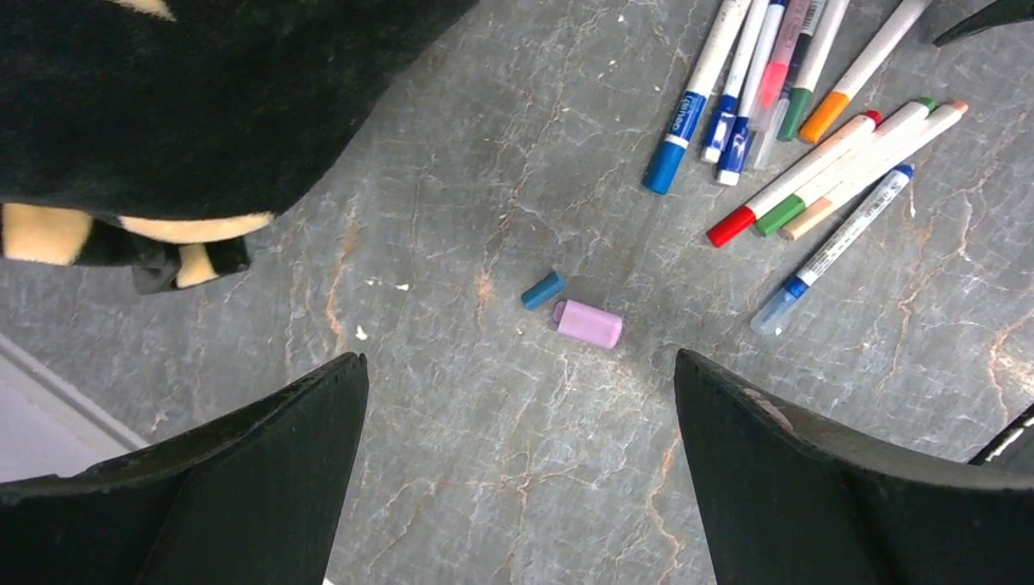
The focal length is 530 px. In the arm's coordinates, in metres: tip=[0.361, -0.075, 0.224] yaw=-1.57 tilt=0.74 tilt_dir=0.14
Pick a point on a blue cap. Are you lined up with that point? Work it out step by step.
Blue cap: at (670, 155)
Going straight down, the gripper lands at: (558, 275)
Error right in the picture ≈ 0.069 m
Error up in the picture ≈ 0.076 m
Picture right, in the arm's axes = (cos(yaw), sin(yaw)) = (cos(-1.57), sin(-1.57)) = (0.001, -1.000)
Picture up, in the arm's axes = (-sin(yaw), cos(yaw)) = (1.000, 0.001)
Move = error right × picture right + error up × picture up = 0.069 × (0.001, -1.000) + 0.076 × (1.000, 0.001) = (0.076, -0.069) m
Goal = tip + move = (0.361, -0.075) + (0.076, -0.069) = (0.437, -0.144) m
Length of the move = √(0.076² + (-0.069)²) = 0.103 m
Lined up (within 0.02 m)? 0.103 ≥ 0.02, so no
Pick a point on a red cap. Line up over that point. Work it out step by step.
Red cap: at (741, 218)
Going straight down, the gripper lands at: (558, 275)
Error right in the picture ≈ 0.116 m
Error up in the picture ≈ 0.037 m
Picture right, in the arm's axes = (cos(yaw), sin(yaw)) = (cos(-1.57), sin(-1.57)) = (0.001, -1.000)
Picture up, in the arm's axes = (-sin(yaw), cos(yaw)) = (1.000, 0.001)
Move = error right × picture right + error up × picture up = 0.116 × (0.001, -1.000) + 0.037 × (1.000, 0.001) = (0.037, -0.116) m
Goal = tip + move = (0.361, -0.075) + (0.037, -0.116) = (0.398, -0.191) m
Length of the move = √(0.037² + (-0.116)²) = 0.122 m
Already lined up (within 0.02 m)? 0.122 ≥ 0.02, so no
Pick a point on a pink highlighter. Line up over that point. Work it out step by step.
Pink highlighter: at (777, 70)
Going straight down, the gripper lands at: (558, 275)
Error right in the picture ≈ 0.130 m
Error up in the picture ≈ 0.125 m
Picture right, in the arm's axes = (cos(yaw), sin(yaw)) = (cos(-1.57), sin(-1.57)) = (0.001, -1.000)
Picture up, in the arm's axes = (-sin(yaw), cos(yaw)) = (1.000, 0.001)
Move = error right × picture right + error up × picture up = 0.130 × (0.001, -1.000) + 0.125 × (1.000, 0.001) = (0.125, -0.130) m
Goal = tip + move = (0.361, -0.075) + (0.125, -0.130) = (0.486, -0.205) m
Length of the move = √(0.125² + (-0.130)²) = 0.180 m
Already lined up (within 0.02 m)? 0.180 ≥ 0.02, so no
